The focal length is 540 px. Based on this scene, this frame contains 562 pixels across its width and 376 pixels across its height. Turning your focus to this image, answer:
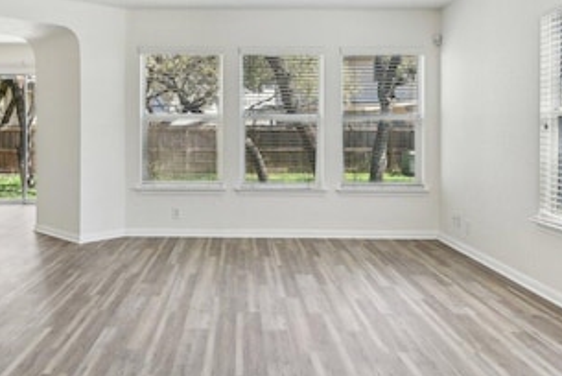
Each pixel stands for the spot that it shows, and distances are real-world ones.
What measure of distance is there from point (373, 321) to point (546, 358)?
97cm

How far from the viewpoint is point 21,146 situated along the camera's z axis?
8.54m

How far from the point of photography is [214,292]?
4181 mm

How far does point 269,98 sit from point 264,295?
2663mm

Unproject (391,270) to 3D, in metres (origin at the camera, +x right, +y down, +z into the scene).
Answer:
(0.94, 0.69, 4.98)

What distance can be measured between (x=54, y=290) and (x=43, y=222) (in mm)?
2428

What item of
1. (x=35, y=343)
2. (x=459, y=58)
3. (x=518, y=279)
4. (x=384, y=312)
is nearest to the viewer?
(x=35, y=343)

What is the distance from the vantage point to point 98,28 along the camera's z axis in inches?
220

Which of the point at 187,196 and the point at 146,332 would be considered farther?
the point at 187,196

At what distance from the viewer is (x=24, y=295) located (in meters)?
3.95

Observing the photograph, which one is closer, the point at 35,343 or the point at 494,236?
the point at 35,343

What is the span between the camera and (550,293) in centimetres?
420

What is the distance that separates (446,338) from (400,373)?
2.05 ft

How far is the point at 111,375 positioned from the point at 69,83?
12.7ft

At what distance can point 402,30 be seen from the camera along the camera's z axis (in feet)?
20.0

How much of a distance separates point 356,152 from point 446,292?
2.25 meters

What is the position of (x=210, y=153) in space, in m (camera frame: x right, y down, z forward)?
(-0.81, -0.40, 6.09)

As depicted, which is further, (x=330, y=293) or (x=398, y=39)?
(x=398, y=39)

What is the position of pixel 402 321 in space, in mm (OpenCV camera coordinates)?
(759, 833, 3698)

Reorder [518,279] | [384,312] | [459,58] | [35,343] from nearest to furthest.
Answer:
[35,343] → [384,312] → [518,279] → [459,58]

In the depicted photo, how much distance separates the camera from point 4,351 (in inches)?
118

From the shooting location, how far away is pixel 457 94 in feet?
18.8

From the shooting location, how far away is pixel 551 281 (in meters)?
4.20
